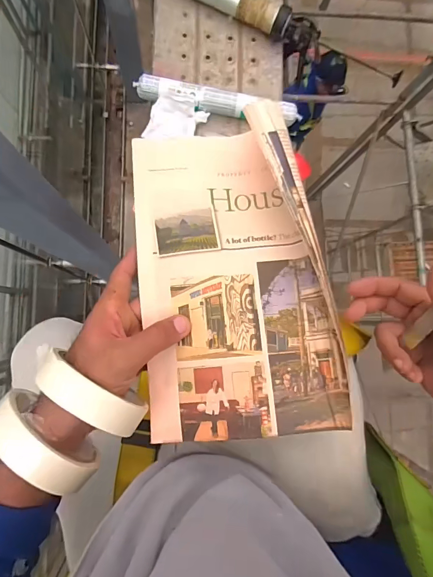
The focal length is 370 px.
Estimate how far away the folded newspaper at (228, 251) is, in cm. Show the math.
Edges: (246, 106), (276, 437)
Real size ≈ 29.6 cm
Size in pixels = √((276 − 246)² + (437 − 106)²) = 332 px
Depth = focal length × real size / size in pixels = 370 × 29.6 / 332 = 33.0 cm
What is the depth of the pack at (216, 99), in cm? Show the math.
Edges: (132, 84), (300, 117)
Real size ≈ 36.6 cm
Size in pixels = √((300 − 132)² + (117 − 84)²) = 171 px
Depth = focal length × real size / size in pixels = 370 × 36.6 / 171 = 79.2 cm
